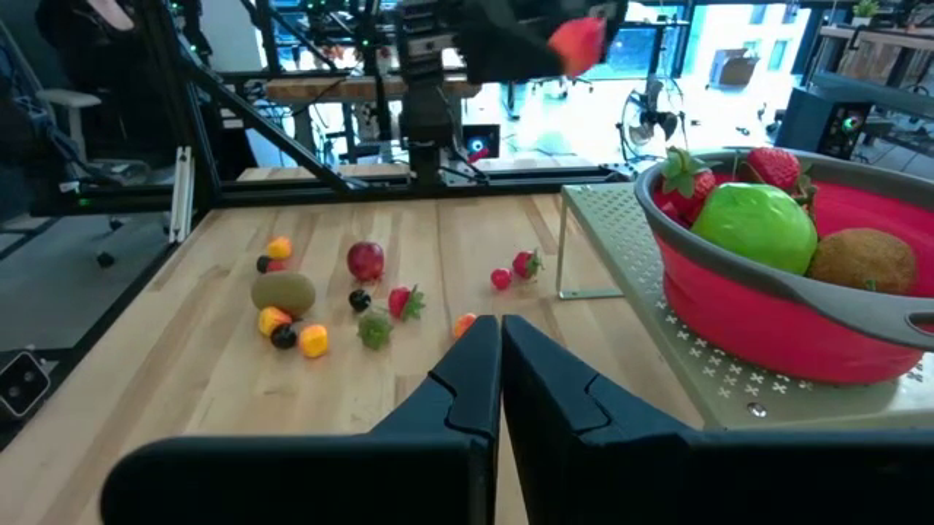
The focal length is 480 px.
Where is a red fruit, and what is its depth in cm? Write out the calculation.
Position in the image: (365, 255)
Endpoints: (365, 242), (365, 280)
Size in pixels = 280 - 242 = 38 px
Physical size ≈ 4.7 cm
Distance from the camera = focal length × physical size / size in pixels = 480 × 4.7 / 38 = 59.4 cm
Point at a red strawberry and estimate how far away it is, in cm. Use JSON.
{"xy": [774, 162], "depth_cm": 32.5}
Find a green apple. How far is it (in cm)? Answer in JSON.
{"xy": [753, 220], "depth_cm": 27.0}
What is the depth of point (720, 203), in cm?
28.2
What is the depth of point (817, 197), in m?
0.342
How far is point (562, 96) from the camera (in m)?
3.845
